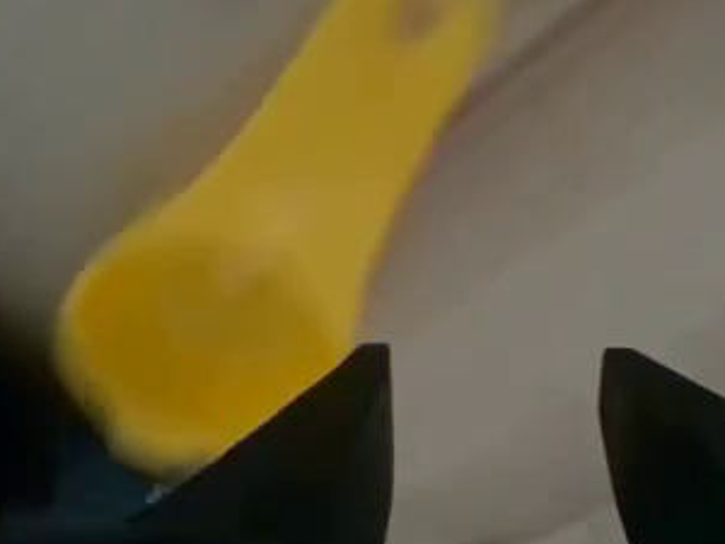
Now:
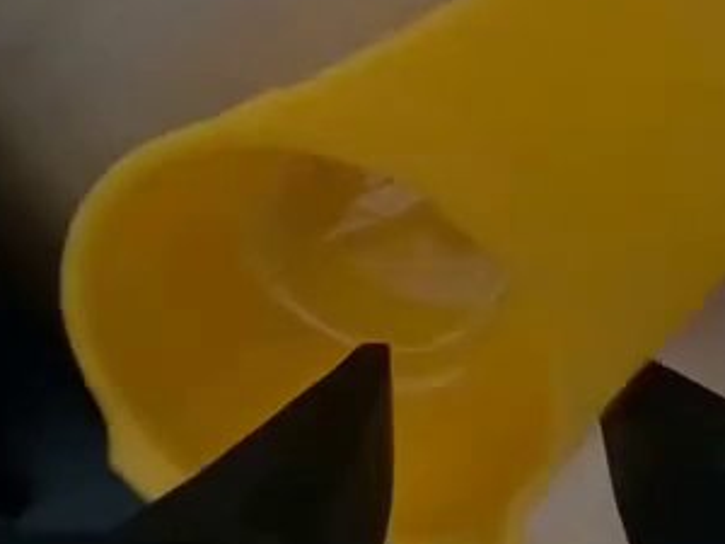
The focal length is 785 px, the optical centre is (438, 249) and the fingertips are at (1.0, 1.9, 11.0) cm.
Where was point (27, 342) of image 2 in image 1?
[31, 406]
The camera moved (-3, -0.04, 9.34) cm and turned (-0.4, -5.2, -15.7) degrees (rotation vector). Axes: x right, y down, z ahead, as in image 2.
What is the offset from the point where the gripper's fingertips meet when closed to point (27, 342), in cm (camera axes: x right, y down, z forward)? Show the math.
Match in image 1: (31, 406)
Lens distortion: small
Corrected for the turn = (31, 406) rotated by (0.4, 5.2, 15.7) degrees = (92, 292)
Disparity in x = 92 − 27 = 65 px
Pixels from centre = 92 − 438 = -346 px
Depth = (focal length × move right − pixels from centre × move ahead) ÷ disparity = (785 × (-3) − (-346) × 9.34) ÷ 65 = (-2355 − (-3231.64)) ÷ 65 = 876.64 ÷ 65 = 13.5 cm
Right of the camera = (x − centre x) × depth ÷ focal length = (27 − 438) × 13.5 ÷ 785 = -7.1 cm
Down from the camera = (y − centre y) × depth ÷ focal length = (342 − 249) × 13.5 ÷ 785 = 1.6 cm
Offset = (right, down, depth) − fingertips = (-7.1, 1.6, 13.5) − (1.0, 1.9, 11.0) = (-8.1, -0.3, 2.5) cm
If I closed now, would that point be between the fingertips? no
